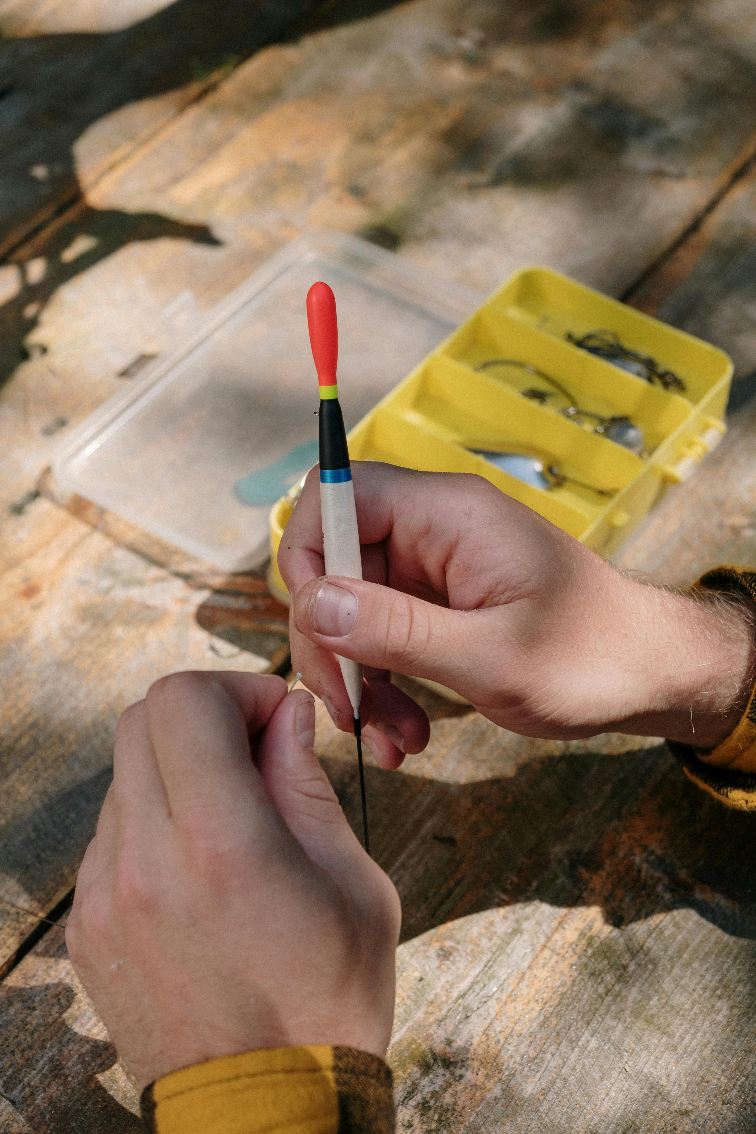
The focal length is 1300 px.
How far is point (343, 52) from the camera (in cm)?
62.3
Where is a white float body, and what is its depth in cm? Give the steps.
Location: (343, 561)
Opposite edges: (337, 482), (355, 716)
Size in the image = √((355 - 337)² + (716 - 482)²) = 235 px
Physical size ≈ 6.5 cm
Depth = focal length × physical size / size in the image = 1300 × 6.5 / 235 = 36.0 cm
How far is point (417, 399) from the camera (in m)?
0.491
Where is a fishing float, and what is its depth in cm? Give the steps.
Location: (334, 490)
Opposite edges: (321, 281), (366, 848)
Size in the image = √((366 - 321)² + (848 - 281)²) = 569 px
Physical size ≈ 15.6 cm
Depth = focal length × physical size / size in the image = 1300 × 15.6 / 569 = 35.6 cm
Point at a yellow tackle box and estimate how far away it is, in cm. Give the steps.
Location: (548, 417)
Opposite edges: (272, 509), (728, 390)
Size in the image = √((728 - 272)² + (509 - 390)²) = 471 px
Physical size ≈ 17.4 cm
Depth = focal length × physical size / size in the image = 1300 × 17.4 / 471 = 48.0 cm
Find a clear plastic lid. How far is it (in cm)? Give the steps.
Location: (254, 395)
Opposite edges: (111, 510), (417, 269)
Size in the image = √((417 - 111)² + (510 - 269)²) = 390 px
Physical size ≈ 15.5 cm
Depth = focal length × physical size / size in the image = 1300 × 15.5 / 390 = 51.7 cm
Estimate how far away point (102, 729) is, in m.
0.422
